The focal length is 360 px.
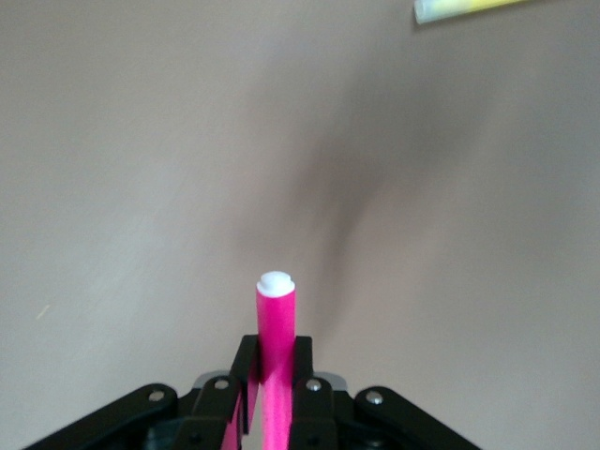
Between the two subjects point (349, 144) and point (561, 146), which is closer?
point (349, 144)

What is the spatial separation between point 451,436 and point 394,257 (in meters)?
0.203

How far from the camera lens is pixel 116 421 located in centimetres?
9.9

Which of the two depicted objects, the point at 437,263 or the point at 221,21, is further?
the point at 437,263

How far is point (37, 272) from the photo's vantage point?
0.842ft

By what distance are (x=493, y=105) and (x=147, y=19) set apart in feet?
0.842

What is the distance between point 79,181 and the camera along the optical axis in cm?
24.9

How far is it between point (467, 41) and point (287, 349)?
0.841 ft

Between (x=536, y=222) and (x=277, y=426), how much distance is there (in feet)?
0.888

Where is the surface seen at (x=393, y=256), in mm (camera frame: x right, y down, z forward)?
(73, 24, 292)

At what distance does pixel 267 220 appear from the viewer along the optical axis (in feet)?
0.893

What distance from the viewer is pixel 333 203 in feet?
0.908

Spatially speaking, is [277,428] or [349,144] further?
[349,144]

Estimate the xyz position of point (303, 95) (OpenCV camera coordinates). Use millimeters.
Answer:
(1, -94, 258)

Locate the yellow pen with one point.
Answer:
(467, 8)

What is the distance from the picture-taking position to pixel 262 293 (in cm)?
14.2

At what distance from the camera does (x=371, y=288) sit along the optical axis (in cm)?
29.4

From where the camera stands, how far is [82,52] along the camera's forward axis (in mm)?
234
